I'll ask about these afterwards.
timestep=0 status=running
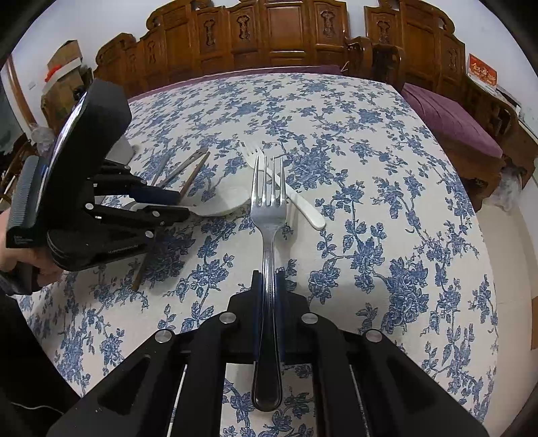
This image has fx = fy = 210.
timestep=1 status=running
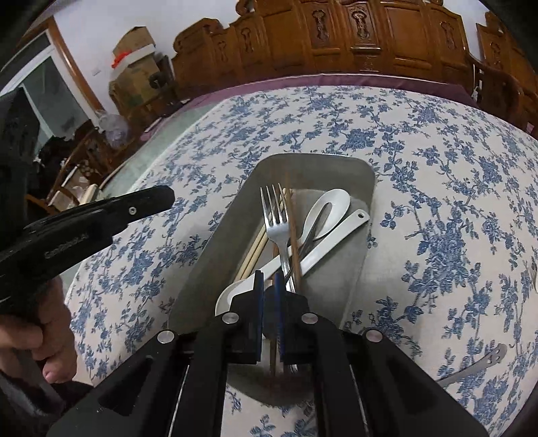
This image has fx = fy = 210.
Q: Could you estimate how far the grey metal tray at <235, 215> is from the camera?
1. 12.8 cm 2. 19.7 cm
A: 2. 19.7 cm
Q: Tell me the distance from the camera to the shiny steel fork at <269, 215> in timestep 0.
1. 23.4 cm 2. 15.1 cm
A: 2. 15.1 cm
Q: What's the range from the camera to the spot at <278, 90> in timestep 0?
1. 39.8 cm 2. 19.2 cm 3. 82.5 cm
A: 1. 39.8 cm
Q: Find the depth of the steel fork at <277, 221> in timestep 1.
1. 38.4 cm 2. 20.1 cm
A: 2. 20.1 cm
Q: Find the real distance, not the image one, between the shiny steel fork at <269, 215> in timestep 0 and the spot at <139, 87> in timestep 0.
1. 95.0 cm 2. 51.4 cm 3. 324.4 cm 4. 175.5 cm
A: 4. 175.5 cm
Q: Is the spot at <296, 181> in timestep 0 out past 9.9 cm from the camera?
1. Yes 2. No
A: 1. Yes
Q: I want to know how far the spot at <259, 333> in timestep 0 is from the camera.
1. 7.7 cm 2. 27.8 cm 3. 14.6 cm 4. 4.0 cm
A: 1. 7.7 cm
